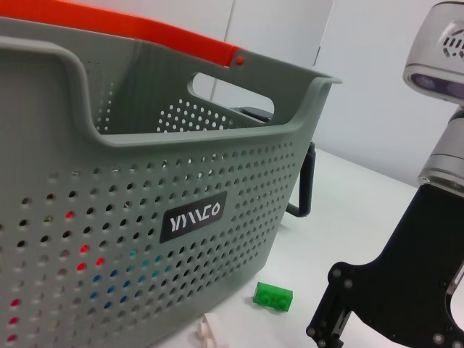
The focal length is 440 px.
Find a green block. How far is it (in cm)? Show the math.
Position in the image: (271, 296)
Edge pixels: (255, 292), (291, 302)
Size in the image = √((291 - 255)² + (302 - 292)²) = 37 px
True size ≈ 3.1 cm
Depth = focal length · true size / size in the image = 440 · 3.1 / 37 = 36.9 cm
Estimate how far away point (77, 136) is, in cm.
18.1
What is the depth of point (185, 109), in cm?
49.5
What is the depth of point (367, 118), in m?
0.938
